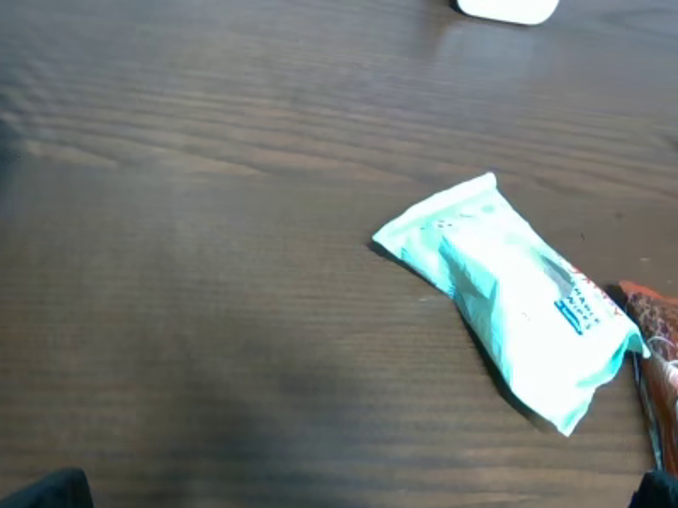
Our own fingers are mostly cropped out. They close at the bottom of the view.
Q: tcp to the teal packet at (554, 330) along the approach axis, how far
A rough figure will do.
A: 13 cm
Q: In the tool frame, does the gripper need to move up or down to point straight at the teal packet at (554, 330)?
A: down
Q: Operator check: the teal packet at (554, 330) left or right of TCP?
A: right
